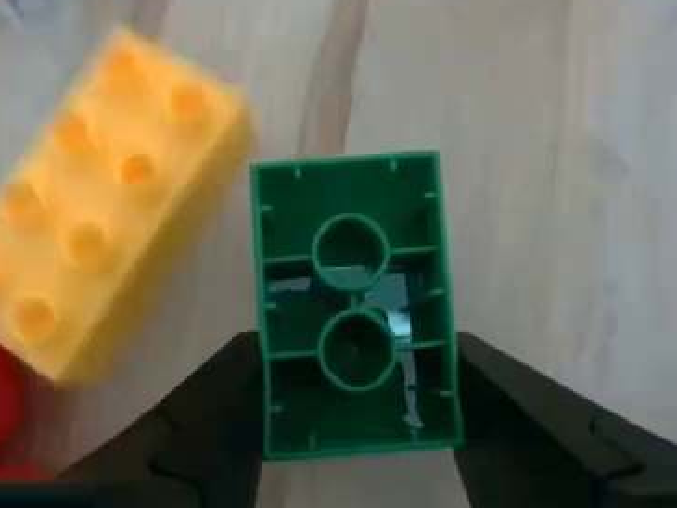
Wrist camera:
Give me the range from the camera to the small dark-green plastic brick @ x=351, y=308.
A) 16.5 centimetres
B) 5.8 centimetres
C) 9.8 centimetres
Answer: C)
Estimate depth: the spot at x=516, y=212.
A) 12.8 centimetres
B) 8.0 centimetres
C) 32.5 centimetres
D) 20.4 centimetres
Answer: A)
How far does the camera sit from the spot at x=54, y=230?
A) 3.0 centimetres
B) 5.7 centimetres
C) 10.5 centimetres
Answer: C)
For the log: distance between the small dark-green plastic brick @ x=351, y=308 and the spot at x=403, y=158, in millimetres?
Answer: 26 millimetres
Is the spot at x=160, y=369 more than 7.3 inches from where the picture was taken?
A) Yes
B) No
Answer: B)
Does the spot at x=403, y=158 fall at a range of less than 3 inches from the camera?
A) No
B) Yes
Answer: A)
